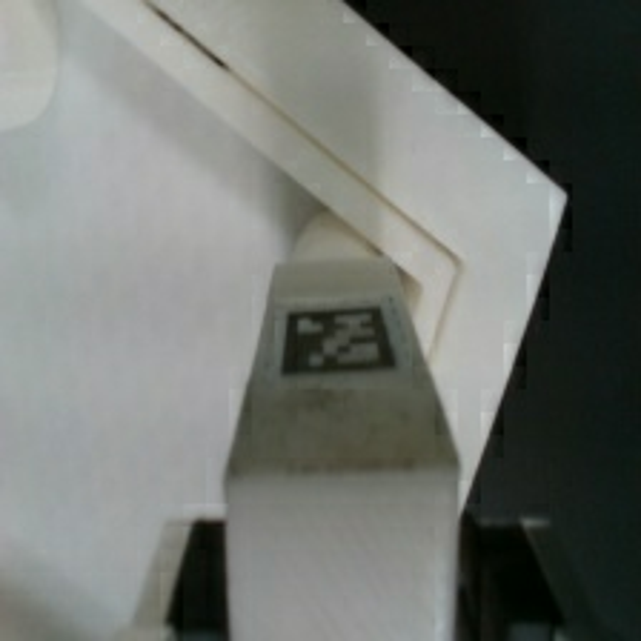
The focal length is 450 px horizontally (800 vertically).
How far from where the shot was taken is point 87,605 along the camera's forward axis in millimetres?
175

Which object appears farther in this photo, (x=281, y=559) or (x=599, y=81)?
(x=599, y=81)

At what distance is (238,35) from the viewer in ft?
0.379

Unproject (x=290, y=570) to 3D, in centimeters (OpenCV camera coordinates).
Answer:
(-0.5, 2.0, 6.3)

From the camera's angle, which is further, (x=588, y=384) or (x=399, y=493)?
(x=588, y=384)

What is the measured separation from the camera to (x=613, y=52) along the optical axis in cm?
13.8

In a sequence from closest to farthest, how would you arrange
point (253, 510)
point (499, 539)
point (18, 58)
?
point (253, 510)
point (499, 539)
point (18, 58)

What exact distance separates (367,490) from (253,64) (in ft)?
0.257

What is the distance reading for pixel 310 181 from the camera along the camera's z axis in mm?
122

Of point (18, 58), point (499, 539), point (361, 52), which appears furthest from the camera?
point (18, 58)

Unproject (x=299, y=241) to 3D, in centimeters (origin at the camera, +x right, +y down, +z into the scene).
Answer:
(-0.9, -1.3, 14.6)

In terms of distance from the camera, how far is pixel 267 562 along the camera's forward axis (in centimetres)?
6.3

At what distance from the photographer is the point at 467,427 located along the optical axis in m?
0.132

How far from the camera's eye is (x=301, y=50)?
0.379 ft

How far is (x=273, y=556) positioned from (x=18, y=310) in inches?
5.42

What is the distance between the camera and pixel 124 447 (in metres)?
0.164

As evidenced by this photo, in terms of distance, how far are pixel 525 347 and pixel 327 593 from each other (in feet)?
0.373

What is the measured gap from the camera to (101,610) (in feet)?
0.575

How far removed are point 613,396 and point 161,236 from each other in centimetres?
15.7

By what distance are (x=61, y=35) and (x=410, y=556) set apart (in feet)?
0.459

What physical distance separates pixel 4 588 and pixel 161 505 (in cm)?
6.8

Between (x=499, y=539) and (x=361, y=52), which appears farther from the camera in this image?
(x=361, y=52)

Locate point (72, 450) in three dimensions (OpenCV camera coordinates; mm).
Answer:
(-92, 28, 165)
